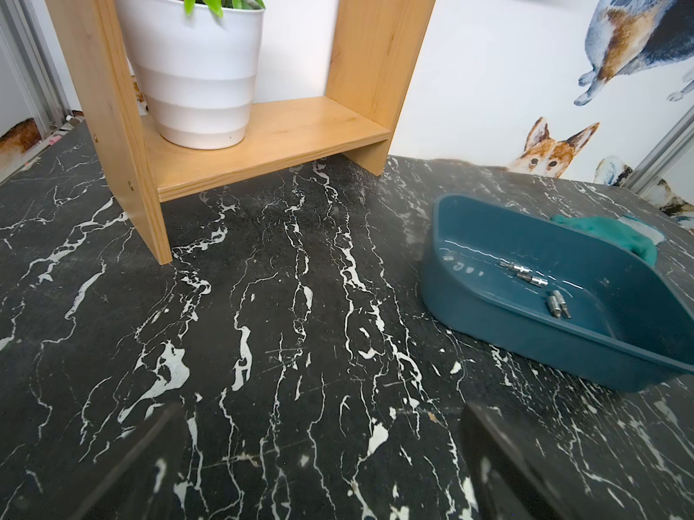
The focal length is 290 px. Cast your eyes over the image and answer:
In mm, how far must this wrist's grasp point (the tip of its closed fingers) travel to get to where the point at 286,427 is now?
130

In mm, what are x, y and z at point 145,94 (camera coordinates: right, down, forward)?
(-184, -142, 248)

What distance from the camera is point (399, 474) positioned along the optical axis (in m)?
0.203

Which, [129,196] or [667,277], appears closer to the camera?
[129,196]

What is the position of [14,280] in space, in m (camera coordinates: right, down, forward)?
(-0.283, 0.016, 0.226)

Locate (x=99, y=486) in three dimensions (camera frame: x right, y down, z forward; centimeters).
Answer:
(-5.2, 4.4, 5.7)

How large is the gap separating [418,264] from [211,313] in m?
0.235

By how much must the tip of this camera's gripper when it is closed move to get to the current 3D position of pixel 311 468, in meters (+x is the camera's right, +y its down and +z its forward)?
(-0.017, 0.080, 0.097)

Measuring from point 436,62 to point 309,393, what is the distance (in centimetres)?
53.8

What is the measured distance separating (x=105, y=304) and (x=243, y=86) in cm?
22.1

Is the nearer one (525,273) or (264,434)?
(264,434)

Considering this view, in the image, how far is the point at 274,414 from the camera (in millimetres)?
209

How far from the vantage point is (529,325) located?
0.848 feet

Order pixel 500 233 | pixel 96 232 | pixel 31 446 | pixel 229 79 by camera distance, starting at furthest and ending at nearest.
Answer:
1. pixel 500 233
2. pixel 96 232
3. pixel 229 79
4. pixel 31 446

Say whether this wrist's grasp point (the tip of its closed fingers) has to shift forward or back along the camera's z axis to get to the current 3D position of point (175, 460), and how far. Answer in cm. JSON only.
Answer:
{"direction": "back", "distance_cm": 1.8}

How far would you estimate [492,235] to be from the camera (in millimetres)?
381

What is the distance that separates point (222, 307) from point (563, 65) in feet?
2.263

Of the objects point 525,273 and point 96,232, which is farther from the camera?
point 525,273

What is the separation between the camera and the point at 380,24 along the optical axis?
15.85 inches

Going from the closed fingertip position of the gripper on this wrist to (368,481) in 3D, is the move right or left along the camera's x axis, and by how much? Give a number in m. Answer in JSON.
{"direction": "right", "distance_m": 0.021}

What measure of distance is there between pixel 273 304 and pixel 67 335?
6.22 inches

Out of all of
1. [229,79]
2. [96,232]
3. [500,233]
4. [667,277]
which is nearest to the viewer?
[229,79]

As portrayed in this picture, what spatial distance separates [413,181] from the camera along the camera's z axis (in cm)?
51.1

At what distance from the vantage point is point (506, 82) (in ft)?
1.810

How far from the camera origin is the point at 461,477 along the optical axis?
212 mm

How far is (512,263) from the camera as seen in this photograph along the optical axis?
15.46 inches

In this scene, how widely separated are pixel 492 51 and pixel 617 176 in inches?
18.28
